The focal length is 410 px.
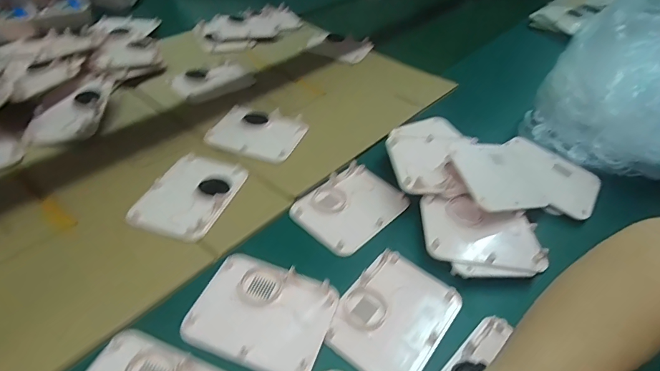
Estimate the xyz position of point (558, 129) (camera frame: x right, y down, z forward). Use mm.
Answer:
(350, -85, 625)

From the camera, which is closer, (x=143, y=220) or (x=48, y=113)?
(x=143, y=220)

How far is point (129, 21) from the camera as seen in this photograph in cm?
85.6

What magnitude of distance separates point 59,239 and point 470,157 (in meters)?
0.48

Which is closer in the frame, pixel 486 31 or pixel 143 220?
pixel 143 220

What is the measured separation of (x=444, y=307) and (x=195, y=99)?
48.0 cm

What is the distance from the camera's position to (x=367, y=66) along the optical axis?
779 mm

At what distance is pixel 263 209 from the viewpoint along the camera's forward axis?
0.48m

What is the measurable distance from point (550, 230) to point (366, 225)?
229 millimetres

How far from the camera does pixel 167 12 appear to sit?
130.4 cm

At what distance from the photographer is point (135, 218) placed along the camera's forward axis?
45.2 cm

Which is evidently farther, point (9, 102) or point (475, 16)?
point (475, 16)

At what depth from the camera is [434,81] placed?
722mm

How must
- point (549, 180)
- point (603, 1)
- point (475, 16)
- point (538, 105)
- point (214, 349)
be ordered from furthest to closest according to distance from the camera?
1. point (475, 16)
2. point (603, 1)
3. point (538, 105)
4. point (549, 180)
5. point (214, 349)

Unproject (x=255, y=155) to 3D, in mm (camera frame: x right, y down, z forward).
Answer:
(-101, -40, 551)

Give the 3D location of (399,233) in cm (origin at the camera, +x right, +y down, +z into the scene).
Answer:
(7.9, 5.5, 46.9)

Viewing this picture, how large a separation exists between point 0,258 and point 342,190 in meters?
0.37

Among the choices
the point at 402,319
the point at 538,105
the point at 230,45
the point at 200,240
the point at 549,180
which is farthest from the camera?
the point at 230,45

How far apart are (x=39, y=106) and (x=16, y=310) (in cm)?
29.4

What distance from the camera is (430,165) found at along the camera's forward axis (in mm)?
498

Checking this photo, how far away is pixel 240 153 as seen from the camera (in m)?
0.55

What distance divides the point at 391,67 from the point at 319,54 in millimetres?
143

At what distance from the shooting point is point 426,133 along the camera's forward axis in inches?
21.40
